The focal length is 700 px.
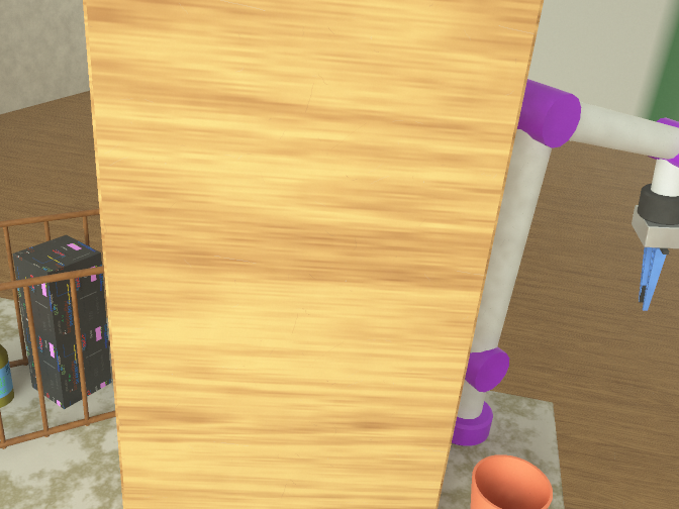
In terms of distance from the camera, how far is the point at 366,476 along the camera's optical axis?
662 mm

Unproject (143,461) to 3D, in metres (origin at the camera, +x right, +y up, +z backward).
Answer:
(-0.179, -0.190, -0.644)

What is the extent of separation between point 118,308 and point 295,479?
23.7cm

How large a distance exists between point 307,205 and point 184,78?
127 millimetres

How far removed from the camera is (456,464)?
34.73 inches

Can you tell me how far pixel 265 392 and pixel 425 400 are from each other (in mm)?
143

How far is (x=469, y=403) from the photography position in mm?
895

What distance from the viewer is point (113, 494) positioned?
79.7 cm

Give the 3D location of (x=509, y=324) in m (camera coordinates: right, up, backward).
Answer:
(0.665, -0.274, -2.698)

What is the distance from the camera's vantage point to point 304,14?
46.6 centimetres

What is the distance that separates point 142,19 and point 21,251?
19.43 inches

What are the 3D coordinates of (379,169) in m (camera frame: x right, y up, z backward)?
(0.030, 0.064, -0.518)

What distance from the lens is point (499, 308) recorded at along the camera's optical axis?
0.833 m

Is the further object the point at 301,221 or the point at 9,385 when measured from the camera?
the point at 9,385

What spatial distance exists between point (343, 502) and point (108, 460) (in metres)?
0.325

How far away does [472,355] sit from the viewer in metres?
0.861

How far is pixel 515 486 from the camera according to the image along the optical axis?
771mm

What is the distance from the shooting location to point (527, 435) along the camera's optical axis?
940 mm

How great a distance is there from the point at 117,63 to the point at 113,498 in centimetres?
52.4
